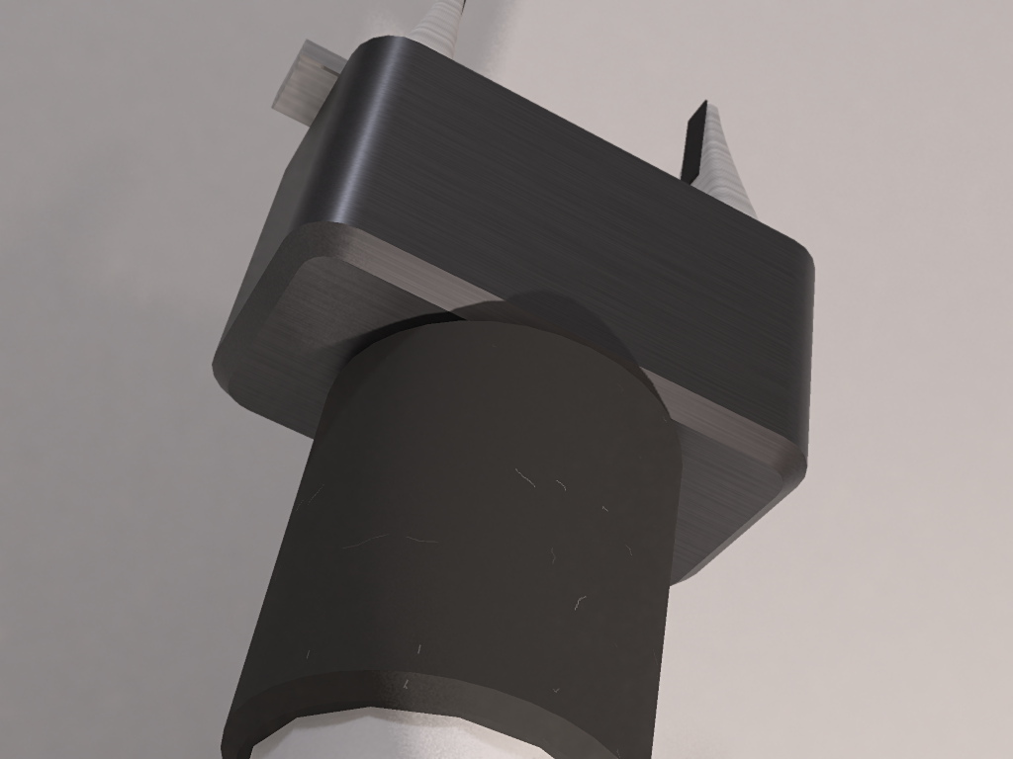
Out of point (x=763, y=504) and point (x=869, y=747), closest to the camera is point (x=763, y=504).
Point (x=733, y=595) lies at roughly 446 millimetres from the camera.
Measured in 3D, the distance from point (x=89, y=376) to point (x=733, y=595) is 206 millimetres.
